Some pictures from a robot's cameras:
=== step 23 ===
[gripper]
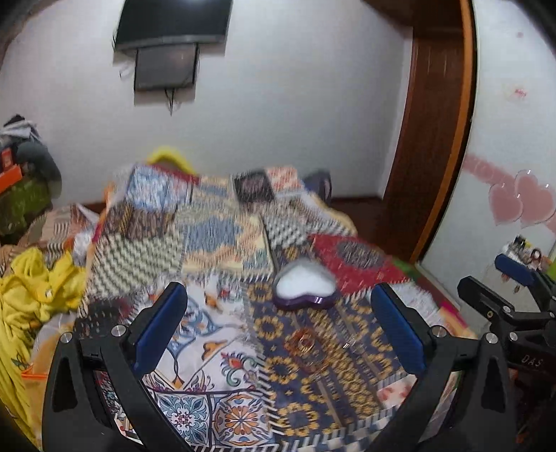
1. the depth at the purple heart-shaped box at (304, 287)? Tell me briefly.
13.1 inches, roughly.
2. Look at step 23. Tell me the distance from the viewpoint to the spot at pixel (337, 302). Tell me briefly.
12.8 inches, roughly.
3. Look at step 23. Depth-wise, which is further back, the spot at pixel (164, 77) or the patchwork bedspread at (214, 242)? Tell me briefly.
The spot at pixel (164, 77) lies farther out.
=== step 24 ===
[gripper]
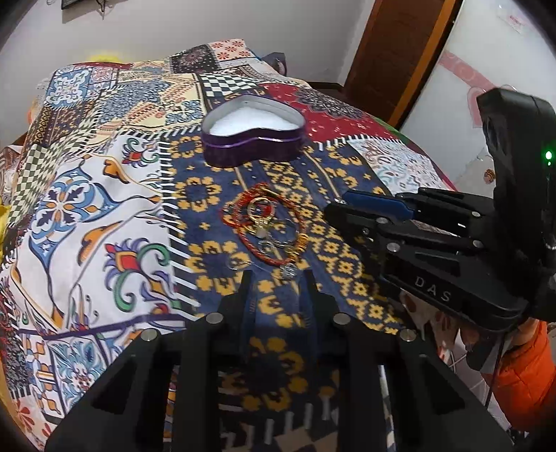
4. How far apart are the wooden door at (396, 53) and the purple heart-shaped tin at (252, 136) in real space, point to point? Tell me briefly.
Best guess: 75.9 inches.
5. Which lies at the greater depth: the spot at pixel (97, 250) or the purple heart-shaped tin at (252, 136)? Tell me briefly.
Looks like the purple heart-shaped tin at (252, 136).
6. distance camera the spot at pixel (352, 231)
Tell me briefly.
Approximately 6.2 inches.
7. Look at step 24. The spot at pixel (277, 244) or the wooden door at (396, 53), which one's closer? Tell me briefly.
The spot at pixel (277, 244) is closer.
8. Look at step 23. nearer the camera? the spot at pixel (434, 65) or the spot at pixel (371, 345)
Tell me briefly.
The spot at pixel (371, 345) is nearer the lens.
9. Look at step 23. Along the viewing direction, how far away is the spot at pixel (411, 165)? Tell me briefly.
69.3 inches.
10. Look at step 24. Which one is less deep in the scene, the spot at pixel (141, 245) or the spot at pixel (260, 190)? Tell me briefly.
Should be the spot at pixel (141, 245).
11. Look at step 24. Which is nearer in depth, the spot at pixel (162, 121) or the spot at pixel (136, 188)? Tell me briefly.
The spot at pixel (136, 188) is closer to the camera.
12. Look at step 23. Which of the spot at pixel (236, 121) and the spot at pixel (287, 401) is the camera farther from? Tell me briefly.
It would be the spot at pixel (236, 121).
